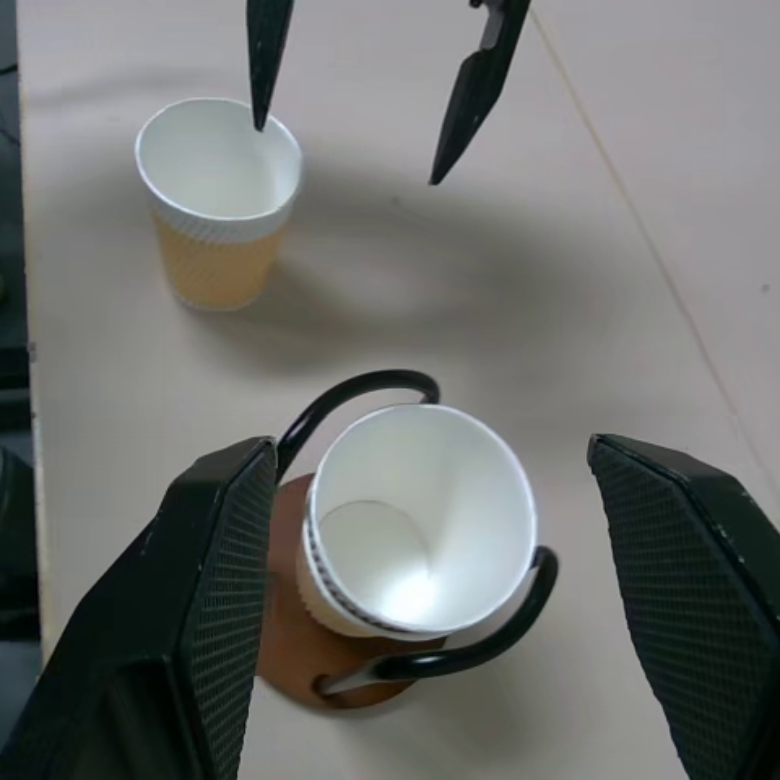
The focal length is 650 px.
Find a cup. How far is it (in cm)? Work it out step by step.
Position in the image: (223, 179)
Edge pixels: (203, 99), (255, 297)
Span in the image = sqrt((255 - 203)^2 + (297 - 99)^2) = 205 px
Actual span: about 9.8 cm
Depth = focal length * actual span / span in the image = 650 * 9.8 / 205 = 31.1 cm
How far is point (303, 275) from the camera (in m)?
0.368
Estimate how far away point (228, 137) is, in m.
0.309
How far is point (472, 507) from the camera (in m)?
0.245
